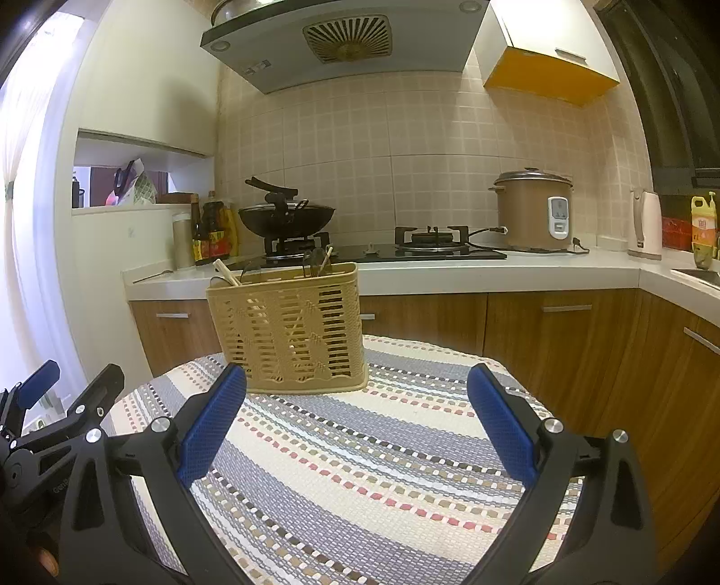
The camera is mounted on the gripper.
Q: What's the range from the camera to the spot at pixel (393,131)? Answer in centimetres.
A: 97.7 cm
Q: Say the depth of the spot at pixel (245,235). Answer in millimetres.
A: 1158 mm
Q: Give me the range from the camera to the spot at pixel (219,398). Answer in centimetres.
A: 8.5 cm
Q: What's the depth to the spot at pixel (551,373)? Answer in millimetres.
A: 539 mm
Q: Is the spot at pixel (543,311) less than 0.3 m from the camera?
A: No
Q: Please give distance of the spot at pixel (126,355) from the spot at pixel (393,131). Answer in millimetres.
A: 1264 mm
